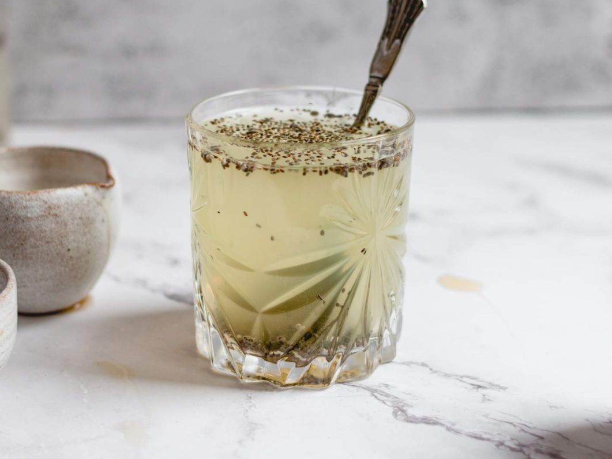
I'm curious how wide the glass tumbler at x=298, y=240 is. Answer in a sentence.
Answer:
It measures about 7.1 cm.
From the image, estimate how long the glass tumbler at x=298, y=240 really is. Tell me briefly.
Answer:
10.1 cm, roughly.
